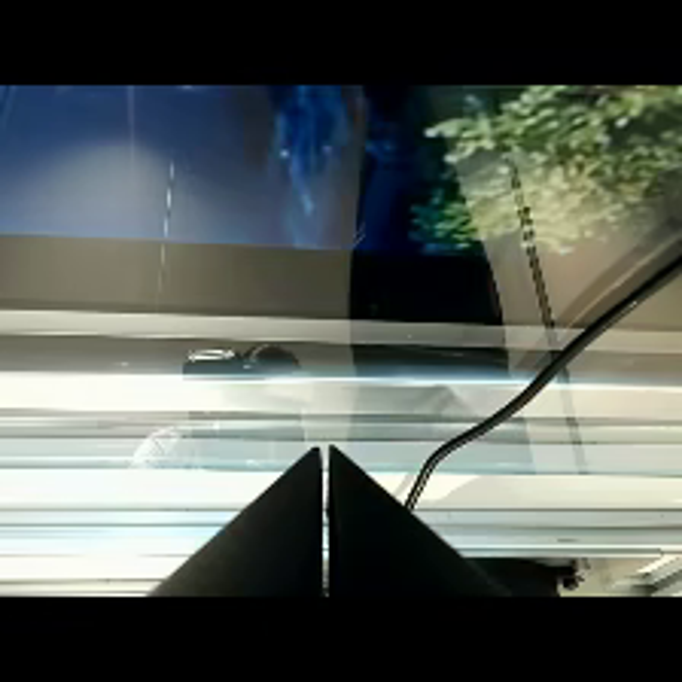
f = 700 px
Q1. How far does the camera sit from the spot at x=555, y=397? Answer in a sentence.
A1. Its depth is about 480 millimeters.

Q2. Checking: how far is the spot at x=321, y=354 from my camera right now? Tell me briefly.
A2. Looks like 434 millimeters.

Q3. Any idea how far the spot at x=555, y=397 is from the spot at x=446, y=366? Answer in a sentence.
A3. My estimate is 88 millimeters.

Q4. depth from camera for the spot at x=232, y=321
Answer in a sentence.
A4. Its depth is about 409 millimeters.

